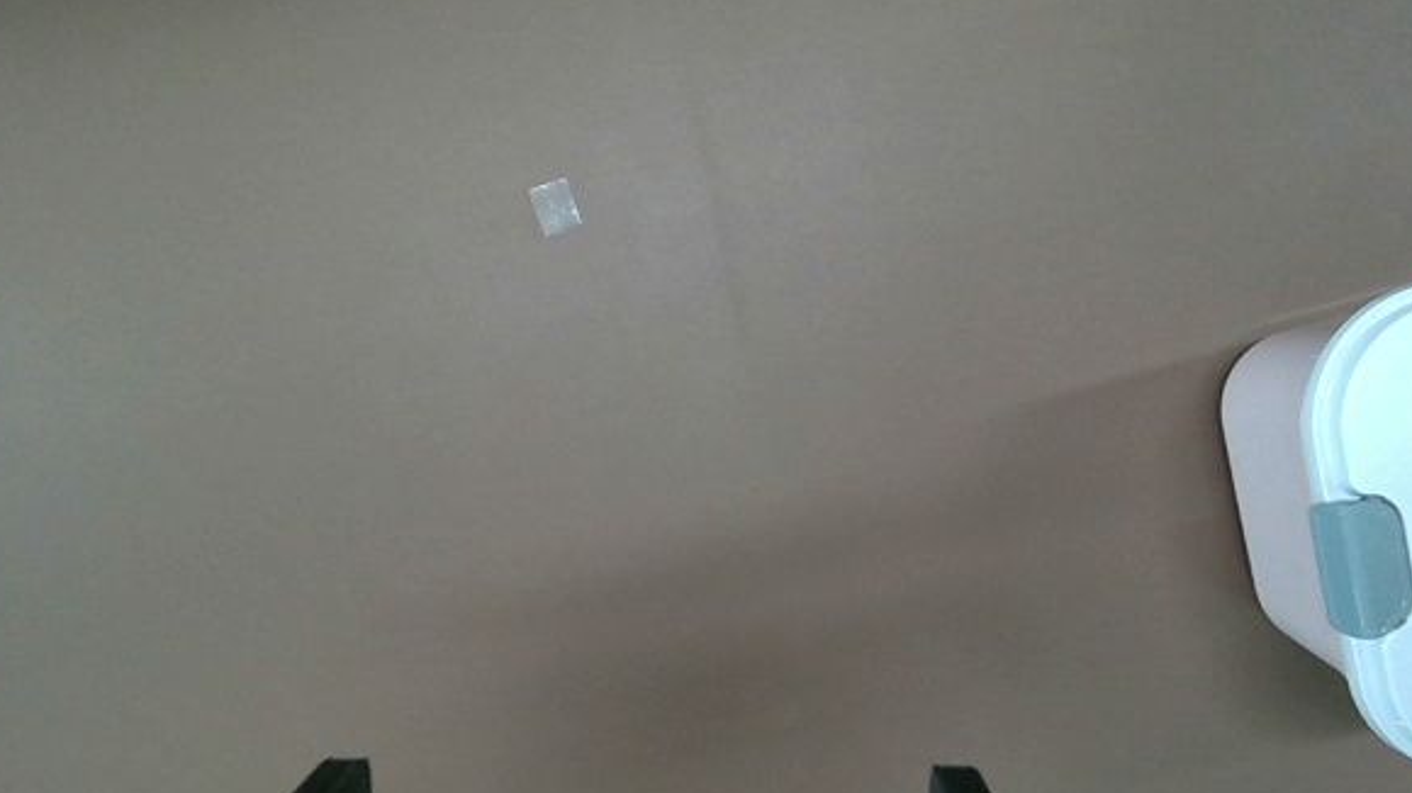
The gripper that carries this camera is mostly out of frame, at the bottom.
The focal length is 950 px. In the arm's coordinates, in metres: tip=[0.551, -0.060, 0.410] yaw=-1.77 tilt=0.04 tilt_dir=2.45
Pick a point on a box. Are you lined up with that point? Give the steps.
Box: pixel (1388, 538)
Where the gripper would land: (709, 449)
Offset right in the image ≈ 0.315 m
Offset up in the image ≈ -0.028 m
Image right, in the arm's axes = (cos(yaw), sin(yaw)) = (cos(-1.77), sin(-1.77)) = (-0.198, -0.980)
Image up, in the arm's axes = (-sin(yaw), cos(yaw)) = (0.980, -0.198)
Move = offset right × image right + offset up × image up = 0.315 × (-0.198, -0.980) + (-0.028) × (0.980, -0.198) = (-0.090, -0.303) m
Target = tip + move = (0.551, -0.060) + (-0.090, -0.303) = (0.461, -0.363) m
Length of the move = √((-0.090)² + (-0.303)²) = 0.316 m
Lined up (within 0.02 m)? 0.316 ≥ 0.02, so no
